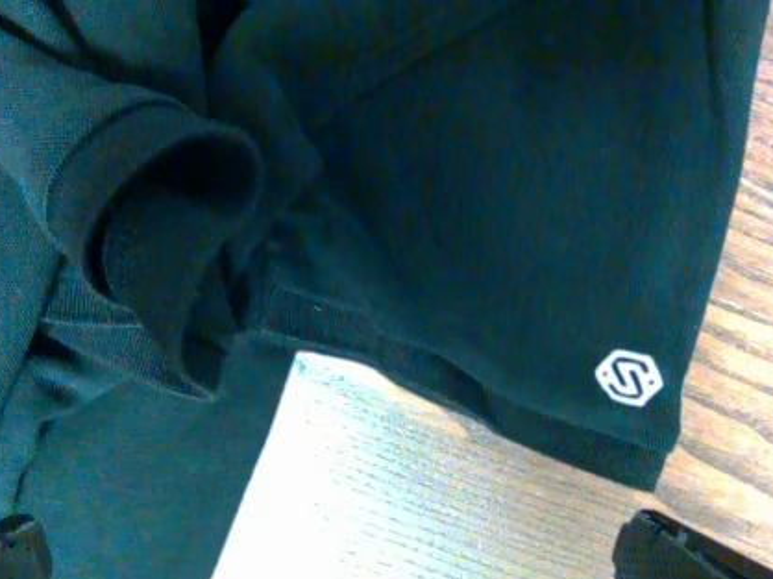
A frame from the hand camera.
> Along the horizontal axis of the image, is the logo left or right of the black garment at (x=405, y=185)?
Right.
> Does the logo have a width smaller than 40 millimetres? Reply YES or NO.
YES.
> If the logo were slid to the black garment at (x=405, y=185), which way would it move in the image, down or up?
Up.
